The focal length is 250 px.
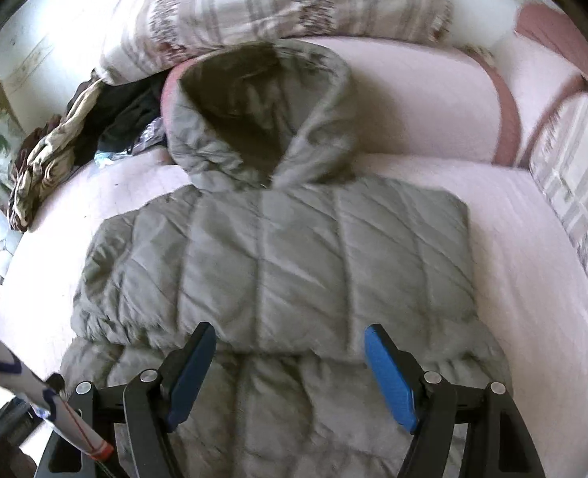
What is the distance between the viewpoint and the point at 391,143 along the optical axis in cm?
41.3

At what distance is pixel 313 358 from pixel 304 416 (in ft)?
0.17

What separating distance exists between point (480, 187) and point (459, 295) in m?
0.30

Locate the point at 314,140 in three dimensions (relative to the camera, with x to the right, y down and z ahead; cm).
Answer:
(2.8, -13.2, 31.0)

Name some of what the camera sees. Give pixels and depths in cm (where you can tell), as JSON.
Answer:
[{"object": "pink bolster", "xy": [435, 102], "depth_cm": 35.7}, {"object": "olive-grey quilted hooded jacket", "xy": [294, 264], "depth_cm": 20.0}, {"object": "pink bed", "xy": [535, 264]}]

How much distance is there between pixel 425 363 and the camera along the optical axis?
16.8 cm

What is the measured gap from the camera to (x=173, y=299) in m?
0.19

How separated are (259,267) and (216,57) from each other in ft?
1.02

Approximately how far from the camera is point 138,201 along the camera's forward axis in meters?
0.39

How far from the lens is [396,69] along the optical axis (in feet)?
1.13

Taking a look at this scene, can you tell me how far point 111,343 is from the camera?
0.647ft

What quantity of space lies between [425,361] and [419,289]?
6.4 centimetres

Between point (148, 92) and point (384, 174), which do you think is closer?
point (384, 174)

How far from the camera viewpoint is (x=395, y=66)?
344mm

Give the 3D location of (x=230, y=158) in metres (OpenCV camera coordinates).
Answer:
(-0.087, -0.112, 0.321)

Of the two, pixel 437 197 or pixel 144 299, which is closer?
pixel 144 299

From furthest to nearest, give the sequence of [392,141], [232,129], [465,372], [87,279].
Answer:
[392,141]
[232,129]
[87,279]
[465,372]

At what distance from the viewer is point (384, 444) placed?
0.14 meters
